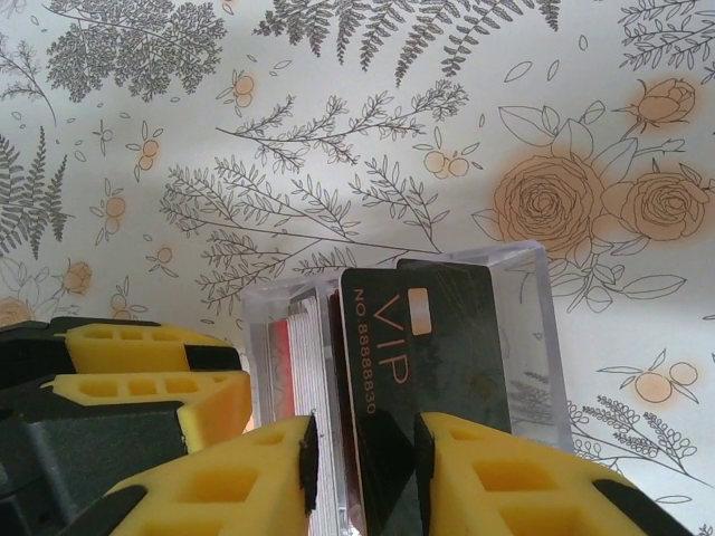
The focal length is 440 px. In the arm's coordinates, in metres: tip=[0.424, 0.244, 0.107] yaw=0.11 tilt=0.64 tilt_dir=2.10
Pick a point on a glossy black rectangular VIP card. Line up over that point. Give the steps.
Glossy black rectangular VIP card: pixel (422, 351)
Spot straight below the gripper: (370, 430)
Offset right in the image ≈ 0.010 m
Offset up in the image ≈ 0.016 m
Image right, in the arm's axes = (cos(yaw), sin(yaw)) = (cos(0.11), sin(0.11)) = (0.994, 0.110)
Image up, in the arm's axes = (-sin(yaw), cos(yaw)) = (-0.110, 0.994)
Move = offset right × image right + offset up × image up = 0.010 × (0.994, 0.110) + 0.016 × (-0.110, 0.994) = (0.008, 0.017) m
Goal = tip + move = (0.424, 0.244) + (0.008, 0.017) = (0.432, 0.261) m
Distance to move = √(0.008² + 0.017²) = 0.019 m
Lined up to begin with (within 0.02 m)? 0.019 < 0.02, so yes
